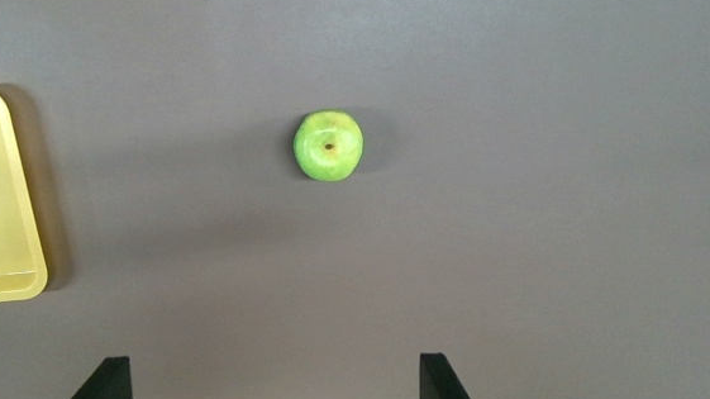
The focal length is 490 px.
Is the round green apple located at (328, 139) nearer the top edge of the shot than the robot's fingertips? Yes
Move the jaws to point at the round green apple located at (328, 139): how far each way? Right: 1.4 in, then up: 2.6 in
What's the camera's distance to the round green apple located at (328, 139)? 20.3 in
